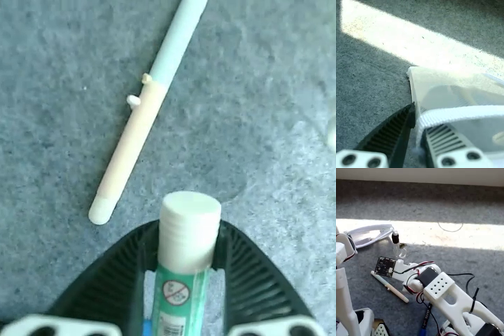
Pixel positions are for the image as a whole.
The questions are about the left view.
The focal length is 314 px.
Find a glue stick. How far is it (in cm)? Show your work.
Location: (190, 210)
Edge pixels: (158, 262), (210, 266)
Size in pixels = √((210 − 158)² + (266 − 262)²) = 52 px
True size ≈ 1.9 cm
Distance = focal length × true size / size in pixels = 314 × 1.9 / 52 = 11.5 cm
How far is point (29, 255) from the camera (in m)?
0.168
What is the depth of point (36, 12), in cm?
15.3
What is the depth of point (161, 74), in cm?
16.0
